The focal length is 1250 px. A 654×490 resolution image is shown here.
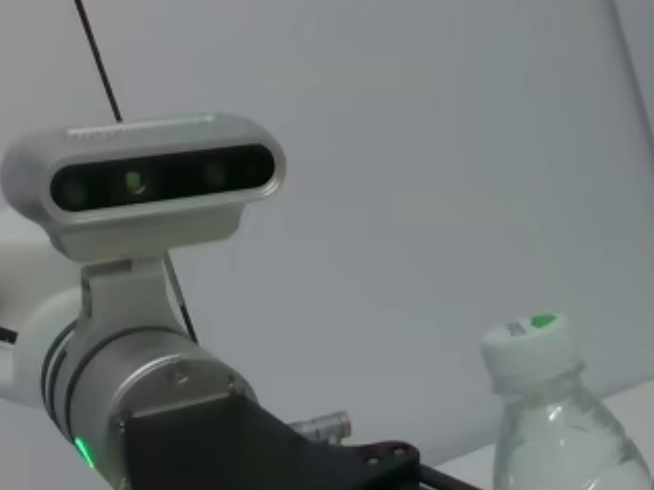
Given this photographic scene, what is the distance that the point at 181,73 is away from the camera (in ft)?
2.840

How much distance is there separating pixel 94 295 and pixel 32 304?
104 mm

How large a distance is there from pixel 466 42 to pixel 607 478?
53.8cm

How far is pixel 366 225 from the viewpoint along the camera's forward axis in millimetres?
895

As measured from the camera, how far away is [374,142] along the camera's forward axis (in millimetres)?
894

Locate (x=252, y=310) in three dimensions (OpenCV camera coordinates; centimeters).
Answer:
(-5.2, 4.6, 88.0)

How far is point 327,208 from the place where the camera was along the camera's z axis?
88.8 centimetres

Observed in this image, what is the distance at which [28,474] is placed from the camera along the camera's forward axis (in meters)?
0.847

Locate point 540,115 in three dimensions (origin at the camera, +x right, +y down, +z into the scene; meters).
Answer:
(0.157, -0.096, 0.918)

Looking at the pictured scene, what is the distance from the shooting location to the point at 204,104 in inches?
34.22

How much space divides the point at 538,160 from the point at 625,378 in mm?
181

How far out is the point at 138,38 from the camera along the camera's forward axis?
2.819 ft

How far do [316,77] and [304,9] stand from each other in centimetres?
4.8

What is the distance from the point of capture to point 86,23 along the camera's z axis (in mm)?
853

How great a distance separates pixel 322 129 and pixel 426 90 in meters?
0.082

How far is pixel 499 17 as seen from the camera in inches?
35.88

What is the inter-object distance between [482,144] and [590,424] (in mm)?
505

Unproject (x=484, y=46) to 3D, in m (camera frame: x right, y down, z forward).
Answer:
(0.114, -0.144, 0.910)
